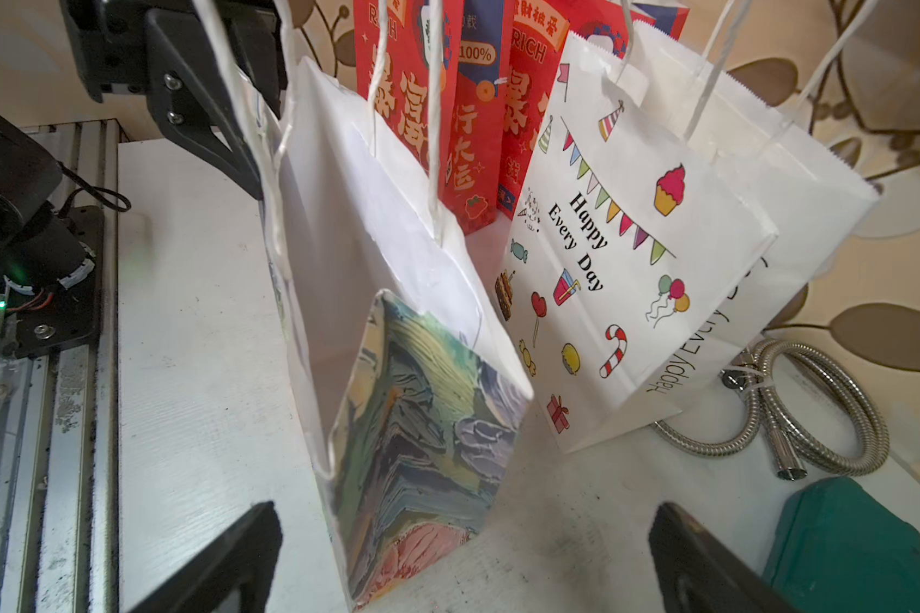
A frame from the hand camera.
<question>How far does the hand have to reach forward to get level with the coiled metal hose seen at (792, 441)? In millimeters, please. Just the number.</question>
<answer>229</answer>
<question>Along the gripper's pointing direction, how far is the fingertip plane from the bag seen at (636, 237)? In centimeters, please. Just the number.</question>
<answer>15.8</answer>
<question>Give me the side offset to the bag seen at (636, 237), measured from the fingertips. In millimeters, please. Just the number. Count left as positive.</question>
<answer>-102</answer>
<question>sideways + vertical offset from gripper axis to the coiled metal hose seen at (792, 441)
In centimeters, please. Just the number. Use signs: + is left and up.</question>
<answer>(-33.8, -18.8)</answer>
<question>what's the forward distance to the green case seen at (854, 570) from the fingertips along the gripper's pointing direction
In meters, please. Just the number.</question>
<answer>0.108</answer>
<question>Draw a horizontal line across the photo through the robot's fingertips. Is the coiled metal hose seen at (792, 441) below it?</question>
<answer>no</answer>
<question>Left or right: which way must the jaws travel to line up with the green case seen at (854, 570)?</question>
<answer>right</answer>
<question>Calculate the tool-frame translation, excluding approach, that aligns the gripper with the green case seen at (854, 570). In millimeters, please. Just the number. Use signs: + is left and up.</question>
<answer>(-292, -194)</answer>
